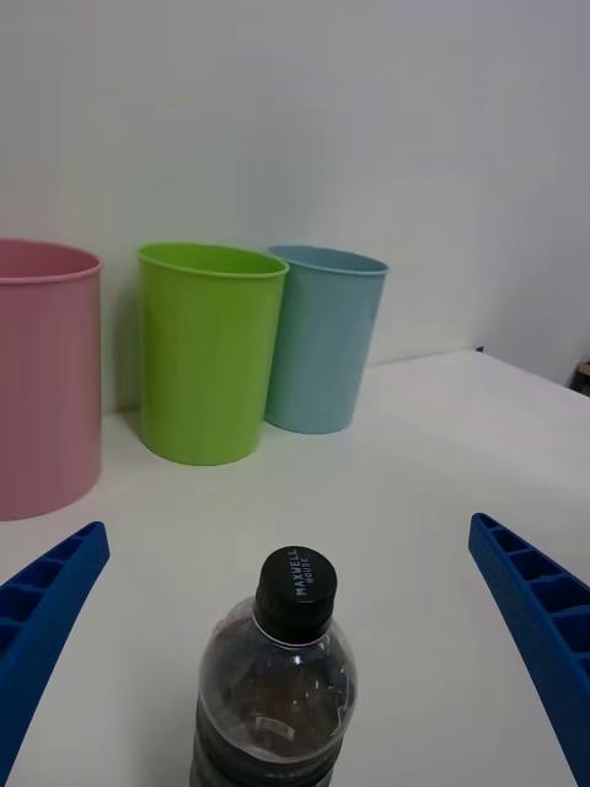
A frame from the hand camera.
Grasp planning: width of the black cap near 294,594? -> Something like 1 inch.
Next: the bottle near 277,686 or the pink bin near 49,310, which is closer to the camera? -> The closer one is the bottle.
